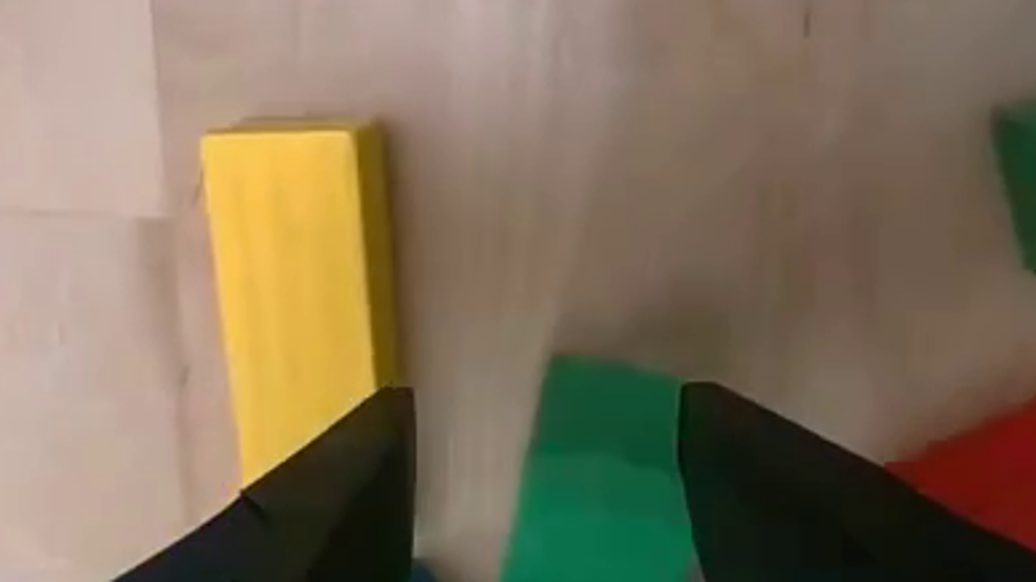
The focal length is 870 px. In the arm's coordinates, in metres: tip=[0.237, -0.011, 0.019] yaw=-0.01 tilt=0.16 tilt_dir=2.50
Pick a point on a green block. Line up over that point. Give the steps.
Green block: pixel (588, 521)
Where the gripper would land: (549, 386)
Gap right in the image ≈ 0.006 m
Gap up in the image ≈ -0.016 m
Image right, in the arm's axes = (cos(yaw), sin(yaw)) = (cos(-0.01), sin(-0.01)) = (1.000, -0.010)
Image up, in the arm's axes = (-sin(yaw), cos(yaw)) = (0.010, 1.000)
Move = gap right · image right + gap up · image up = 0.006 · (1.000, -0.010) + (-0.016) · (0.010, 1.000) = (0.006, -0.016) m
Target = tip + move = (0.237, -0.011) + (0.006, -0.016) = (0.243, -0.027) m
Distance to move = √(0.006² + (-0.016)²) = 0.017 m
Lined up to begin with (within 0.02 m)? 0.017 < 0.02, so yes
